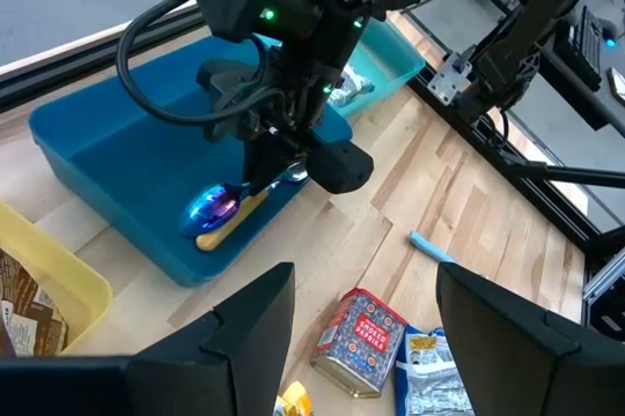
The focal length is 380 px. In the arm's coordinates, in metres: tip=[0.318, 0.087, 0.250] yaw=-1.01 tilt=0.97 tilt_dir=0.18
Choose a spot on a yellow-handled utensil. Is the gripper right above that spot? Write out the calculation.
Yellow-handled utensil: pixel (230, 225)
Spot straight below the gripper: (199, 373)
Gap right in the image ≈ 0.005 m
Gap up in the image ≈ 0.134 m
Image right, in the arm's axes = (cos(yaw), sin(yaw)) = (cos(-1.01), sin(-1.01)) = (0.532, -0.847)
Image up, in the arm's axes = (-sin(yaw), cos(yaw)) = (0.847, 0.532)
Move = gap right × image right + gap up × image up = 0.005 × (0.532, -0.847) + 0.134 × (0.847, 0.532) = (0.116, 0.067) m
Goal = tip + move = (0.318, 0.087) + (0.116, 0.067) = (0.434, 0.154) m
Length of the move = √(0.116² + 0.067²) = 0.134 m
Lined up (within 0.02 m)? 0.134 ≥ 0.02, so no
